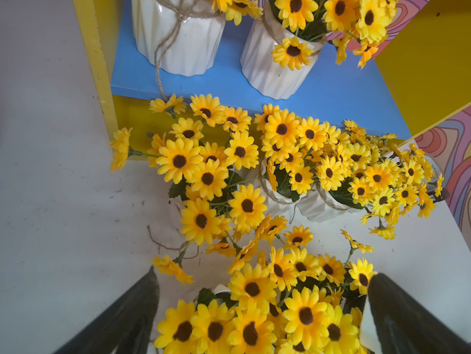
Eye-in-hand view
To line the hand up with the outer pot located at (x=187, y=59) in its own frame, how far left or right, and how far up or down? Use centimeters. Left by 7.9 cm, up by 7.8 cm
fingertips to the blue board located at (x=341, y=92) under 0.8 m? Yes
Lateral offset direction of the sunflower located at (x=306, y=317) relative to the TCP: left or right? Right
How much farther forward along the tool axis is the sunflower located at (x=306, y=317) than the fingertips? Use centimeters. 4.2 cm
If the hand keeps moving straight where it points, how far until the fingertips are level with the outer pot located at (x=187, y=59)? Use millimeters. 185 mm
